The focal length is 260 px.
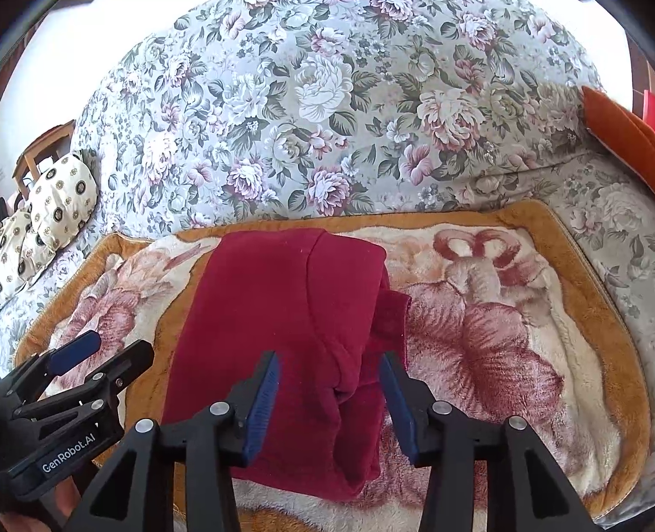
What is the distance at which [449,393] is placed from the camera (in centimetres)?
18.2

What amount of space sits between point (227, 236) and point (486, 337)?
0.301m

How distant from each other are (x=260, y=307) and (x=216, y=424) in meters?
0.149

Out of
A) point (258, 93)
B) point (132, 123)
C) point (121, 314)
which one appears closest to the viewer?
point (121, 314)

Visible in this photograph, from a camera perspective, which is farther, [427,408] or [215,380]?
[215,380]

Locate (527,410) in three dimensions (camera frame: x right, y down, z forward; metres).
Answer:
(0.168, 0.114, 0.145)

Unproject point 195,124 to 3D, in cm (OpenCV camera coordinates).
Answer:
(-27.1, -30.2, 44.5)

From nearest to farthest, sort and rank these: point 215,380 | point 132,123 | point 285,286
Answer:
point 215,380
point 285,286
point 132,123

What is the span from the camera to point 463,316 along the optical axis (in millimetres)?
239

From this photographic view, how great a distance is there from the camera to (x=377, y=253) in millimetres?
243

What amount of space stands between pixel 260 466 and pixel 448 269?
0.904ft

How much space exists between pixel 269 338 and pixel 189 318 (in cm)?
9.4

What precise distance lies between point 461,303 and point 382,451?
0.168 metres

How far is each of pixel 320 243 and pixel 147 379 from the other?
0.259m

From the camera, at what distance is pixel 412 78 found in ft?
1.149

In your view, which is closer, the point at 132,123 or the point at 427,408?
the point at 427,408

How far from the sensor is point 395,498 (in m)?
0.129

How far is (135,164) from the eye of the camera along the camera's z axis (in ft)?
1.599

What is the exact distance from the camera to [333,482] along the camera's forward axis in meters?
0.106

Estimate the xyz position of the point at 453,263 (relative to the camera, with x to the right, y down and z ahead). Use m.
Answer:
(0.153, -0.005, 0.296)

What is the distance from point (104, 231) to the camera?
0.529m

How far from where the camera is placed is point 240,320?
205mm

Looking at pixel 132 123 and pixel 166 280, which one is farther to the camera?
pixel 132 123
